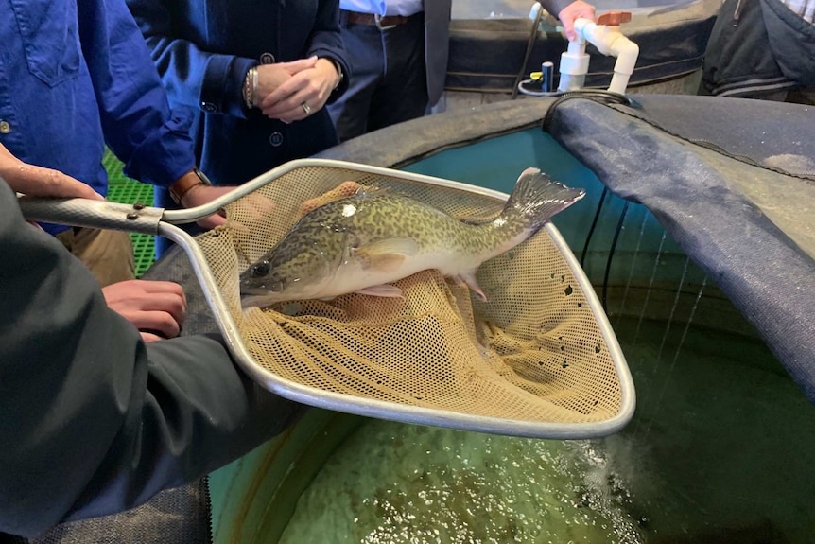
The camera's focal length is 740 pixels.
Check whether the distance from the camera to the white pvc pipe at 612,48 is below 0.79 metres. True or false?
=> false
Please compare the jacket cuff at 225,85 and the surface at 126,424 and say which is nearer to the camera.
=> surface at 126,424
How far away from the viewer does the dark trousers at 382,78 sit? In m, please.
=> 1.98
Which lies at the greater depth: the surface at 304,130 or the black hose at 528,53?
=> black hose at 528,53
Compute the depth of the surface at 53,201 in camera coordinates. In m, please.
=> 0.84
I need to know: is the surface at 659,177 over 0.57 metres from the camera? True or false?
=> true
